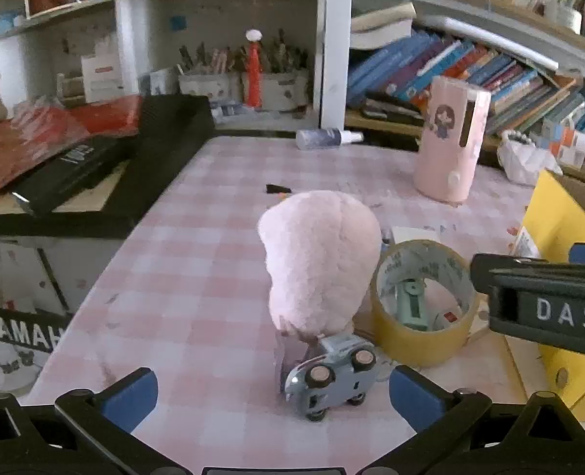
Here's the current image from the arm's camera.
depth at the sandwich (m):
No sandwich visible.
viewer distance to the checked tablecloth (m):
Checked tablecloth not found.
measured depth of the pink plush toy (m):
0.221
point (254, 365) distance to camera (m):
0.242
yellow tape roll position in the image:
(425, 307)
